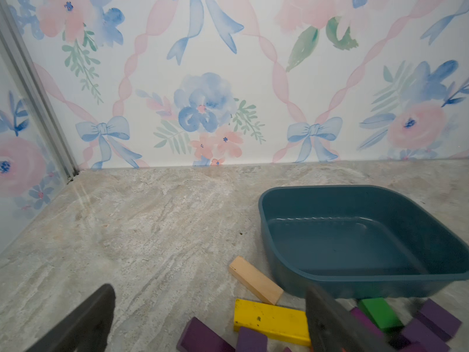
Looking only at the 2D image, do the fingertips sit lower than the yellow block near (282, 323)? no
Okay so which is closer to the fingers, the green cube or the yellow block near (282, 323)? yellow block
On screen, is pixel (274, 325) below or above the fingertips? below
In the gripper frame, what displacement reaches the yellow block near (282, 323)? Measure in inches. 3.2 to the right / 6.1 down / 2.8 forward
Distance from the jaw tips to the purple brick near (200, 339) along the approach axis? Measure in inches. 2.2
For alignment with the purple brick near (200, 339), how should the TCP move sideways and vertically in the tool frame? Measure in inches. 0.5 to the left / 6.2 down
